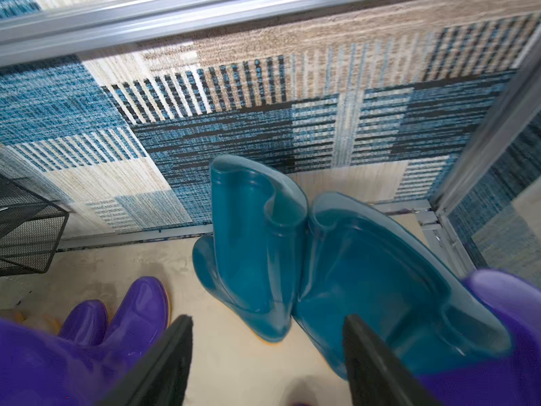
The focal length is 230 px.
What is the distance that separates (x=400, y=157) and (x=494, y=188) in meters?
0.155

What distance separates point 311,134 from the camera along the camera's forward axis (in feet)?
1.254

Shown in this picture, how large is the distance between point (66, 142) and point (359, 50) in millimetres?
462

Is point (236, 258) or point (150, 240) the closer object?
point (236, 258)

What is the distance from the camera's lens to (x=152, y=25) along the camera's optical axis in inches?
9.32

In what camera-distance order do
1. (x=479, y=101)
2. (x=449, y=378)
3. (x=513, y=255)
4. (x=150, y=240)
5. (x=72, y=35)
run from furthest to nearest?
(x=150, y=240), (x=513, y=255), (x=479, y=101), (x=72, y=35), (x=449, y=378)

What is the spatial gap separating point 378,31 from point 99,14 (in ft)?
1.016

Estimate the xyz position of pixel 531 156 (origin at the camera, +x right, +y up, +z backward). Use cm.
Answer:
(37.2, 6.2, -32.9)

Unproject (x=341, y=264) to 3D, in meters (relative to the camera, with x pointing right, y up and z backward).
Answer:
(0.070, -0.056, -0.226)

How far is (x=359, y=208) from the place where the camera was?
0.196 m

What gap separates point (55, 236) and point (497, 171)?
83.0 centimetres

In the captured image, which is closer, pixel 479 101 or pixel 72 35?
pixel 72 35

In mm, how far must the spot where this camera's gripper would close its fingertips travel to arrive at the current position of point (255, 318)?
277

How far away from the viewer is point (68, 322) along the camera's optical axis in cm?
39.8

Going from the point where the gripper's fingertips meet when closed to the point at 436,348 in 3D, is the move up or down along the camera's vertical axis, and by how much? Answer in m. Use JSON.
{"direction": "down", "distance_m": 0.048}

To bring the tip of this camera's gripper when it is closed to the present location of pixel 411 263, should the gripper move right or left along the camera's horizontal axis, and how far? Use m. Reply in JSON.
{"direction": "right", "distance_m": 0.109}

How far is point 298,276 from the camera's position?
254 millimetres

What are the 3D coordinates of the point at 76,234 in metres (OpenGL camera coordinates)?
(-0.485, -0.074, -0.562)

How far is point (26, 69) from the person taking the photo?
11.00 inches

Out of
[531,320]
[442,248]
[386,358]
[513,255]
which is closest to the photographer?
[386,358]

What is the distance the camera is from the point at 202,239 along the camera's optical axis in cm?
46.3

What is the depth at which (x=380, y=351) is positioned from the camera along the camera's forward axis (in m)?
0.074

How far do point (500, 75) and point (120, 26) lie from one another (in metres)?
0.480

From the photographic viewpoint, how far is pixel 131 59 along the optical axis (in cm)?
28.2

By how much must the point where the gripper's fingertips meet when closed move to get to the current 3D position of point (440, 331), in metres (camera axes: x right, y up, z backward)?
(0.118, -0.033, -0.064)

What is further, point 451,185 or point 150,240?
point 150,240

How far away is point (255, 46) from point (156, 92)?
0.493ft
